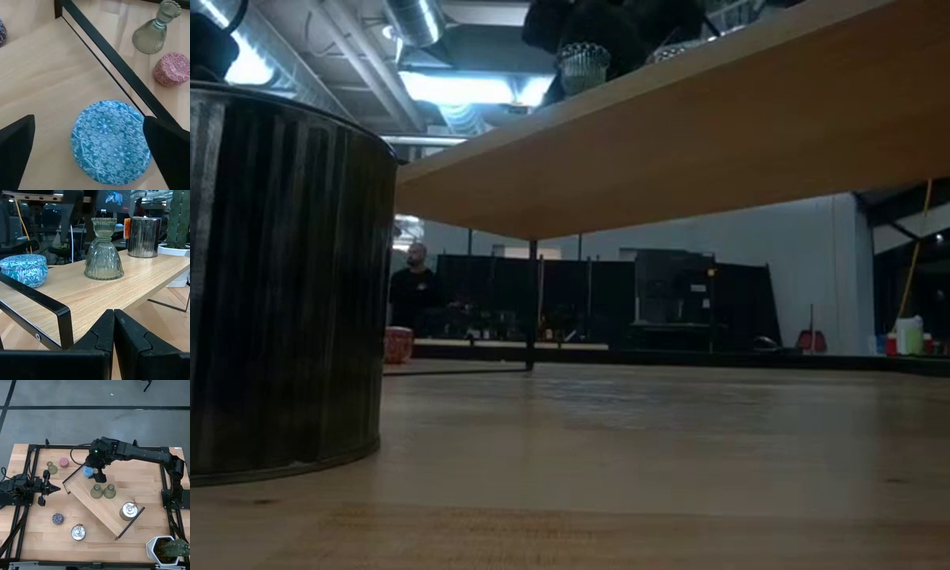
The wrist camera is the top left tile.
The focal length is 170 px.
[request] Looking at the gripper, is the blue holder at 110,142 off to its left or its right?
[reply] Right
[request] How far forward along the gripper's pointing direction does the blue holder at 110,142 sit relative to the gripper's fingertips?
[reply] 1.2 centimetres
